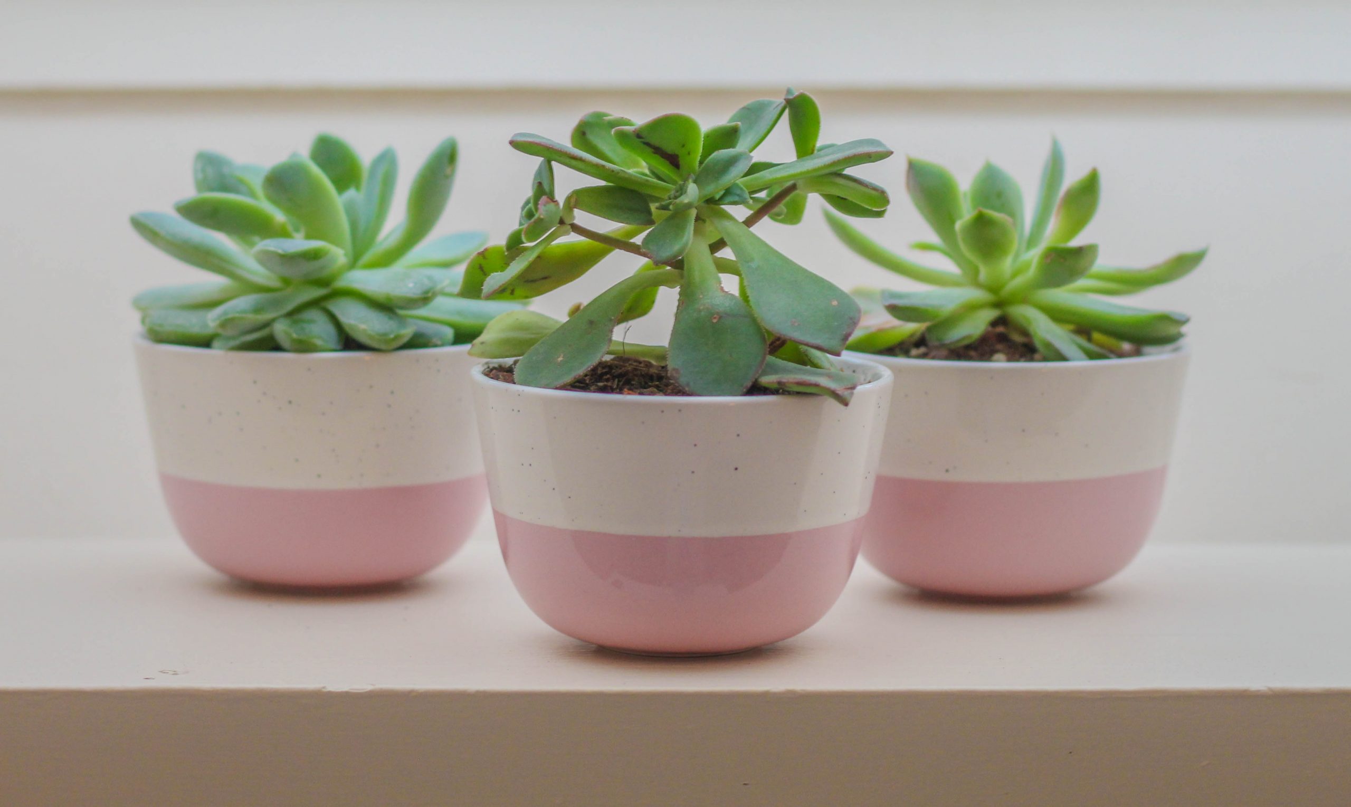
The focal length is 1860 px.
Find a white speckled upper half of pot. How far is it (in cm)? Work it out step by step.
Pixel: (681, 460)
Opposite edges: (486, 460), (876, 460)
Apparent span = 876 - 486 = 390 px
Actual span: about 10.1 cm
Distance = focal length * actual span / apparent span = 1860 * 10.1 / 390 = 48.2 cm
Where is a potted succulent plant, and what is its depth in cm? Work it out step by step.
Pixel: (688, 411)
Opposite edges: (672, 651), (684, 115)
Apparent span = sqrt((684 - 672)^2 + (651 - 115)^2) = 536 px
Actual span: about 14.1 cm
Distance = focal length * actual span / apparent span = 1860 * 14.1 / 536 = 48.9 cm
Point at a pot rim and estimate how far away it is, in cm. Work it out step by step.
Pixel: (685, 399)
Opposite edges: (474, 383), (888, 383)
Apparent span = 888 - 474 = 414 px
Actual span: about 11.4 cm
Distance = focal length * actual span / apparent span = 1860 * 11.4 / 414 = 51.2 cm
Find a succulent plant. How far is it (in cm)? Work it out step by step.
Pixel: (683, 252)
Opposite edges: (464, 280), (885, 207)
Apparent span = sqrt((885 - 464)^2 + (280 - 207)^2) = 427 px
Actual span: about 11.3 cm
Distance = focal length * actual span / apparent span = 1860 * 11.3 / 427 = 49.2 cm
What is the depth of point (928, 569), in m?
0.58
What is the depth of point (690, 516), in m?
0.48
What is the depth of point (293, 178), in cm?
55.2
